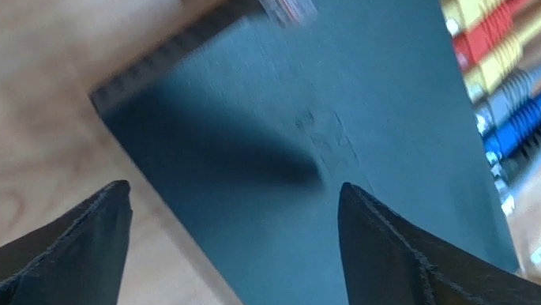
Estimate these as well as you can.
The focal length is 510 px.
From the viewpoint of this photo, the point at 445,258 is 9.5cm away.
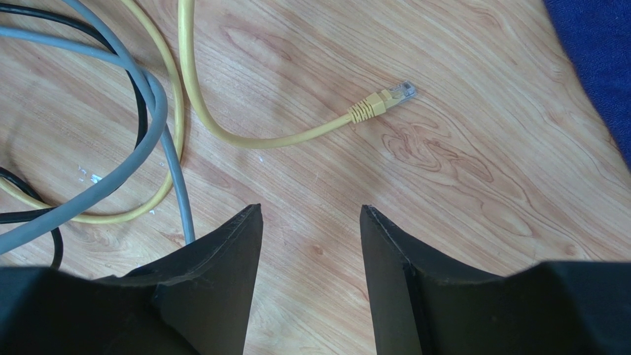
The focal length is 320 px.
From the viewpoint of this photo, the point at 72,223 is 25.4cm away.
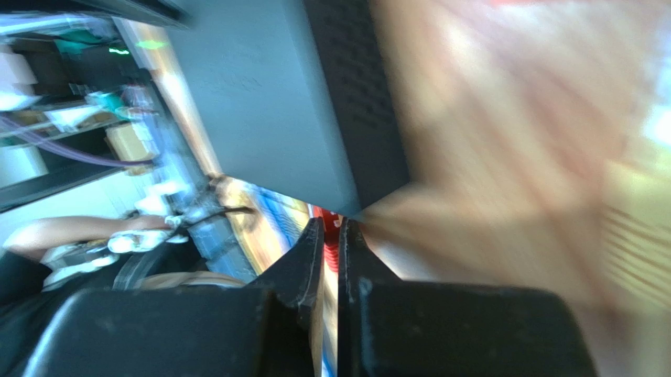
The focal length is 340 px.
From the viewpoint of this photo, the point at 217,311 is 3.3cm away.
